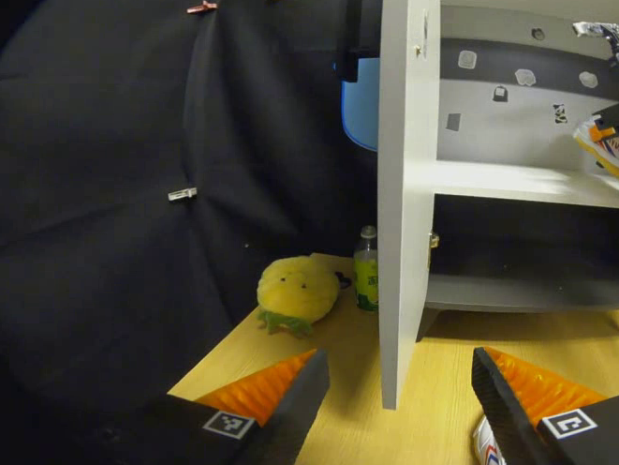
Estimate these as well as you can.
[request] Tell me: pixel <396, 232> or pixel <534, 52>, which is nearer the camera?
[reply] pixel <396, 232>
[request] What's the distance to pixel <238, 240> from the camera position?
[reply] 38.4 in
[request] Say whether pixel <361, 188> sits closer to the lens than pixel <401, 152> does. Reply YES or NO.
[reply] NO
[request] Now determine: pixel <269, 204> or pixel <264, 335>, which is farther from the camera?
[reply] pixel <269, 204>
[request] I'd like to know the distance between pixel <269, 204> and pixel <361, 188>.
[reply] 11.6 in
